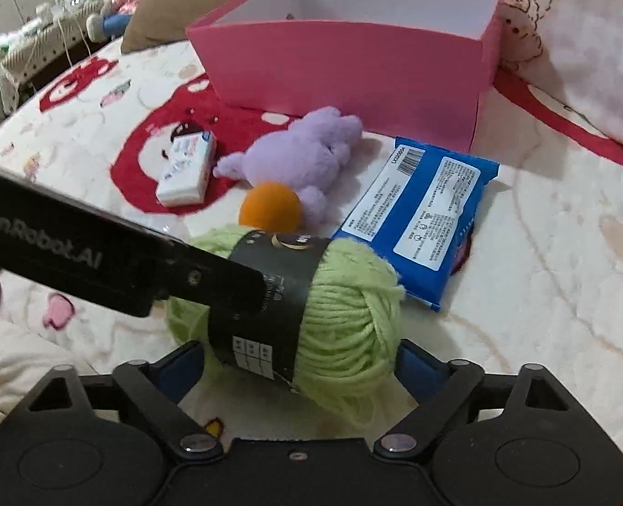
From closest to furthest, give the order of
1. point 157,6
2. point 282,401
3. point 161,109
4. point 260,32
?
point 282,401
point 260,32
point 161,109
point 157,6

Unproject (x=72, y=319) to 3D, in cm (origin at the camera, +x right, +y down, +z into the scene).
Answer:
(-17.4, 4.7, 19.9)

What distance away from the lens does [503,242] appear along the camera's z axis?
195mm

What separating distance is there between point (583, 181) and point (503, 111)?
99 mm

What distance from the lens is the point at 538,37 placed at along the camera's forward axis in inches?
9.42

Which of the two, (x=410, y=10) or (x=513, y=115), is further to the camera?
(x=410, y=10)

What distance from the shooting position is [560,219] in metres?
0.198

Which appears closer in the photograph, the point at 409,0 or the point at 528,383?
the point at 528,383

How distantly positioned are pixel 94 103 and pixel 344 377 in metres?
0.593

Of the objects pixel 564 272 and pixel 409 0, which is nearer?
pixel 564 272

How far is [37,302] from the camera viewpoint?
0.214 m

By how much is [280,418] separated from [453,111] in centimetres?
21.7

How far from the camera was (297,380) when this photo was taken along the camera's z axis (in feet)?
0.419

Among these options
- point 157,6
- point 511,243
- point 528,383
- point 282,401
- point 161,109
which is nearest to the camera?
point 528,383

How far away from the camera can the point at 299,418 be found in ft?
0.485

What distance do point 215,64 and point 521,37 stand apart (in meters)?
0.315

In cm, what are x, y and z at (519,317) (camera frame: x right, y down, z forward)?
(11.7, 3.5, 16.3)

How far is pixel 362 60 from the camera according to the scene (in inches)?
8.29

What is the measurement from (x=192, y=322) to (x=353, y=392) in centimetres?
7.3

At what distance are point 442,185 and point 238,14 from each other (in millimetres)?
287

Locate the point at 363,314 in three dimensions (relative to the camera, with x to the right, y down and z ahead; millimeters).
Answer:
(19, 22, 123)

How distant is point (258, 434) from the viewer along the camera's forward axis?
5.71 inches

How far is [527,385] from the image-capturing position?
71 millimetres
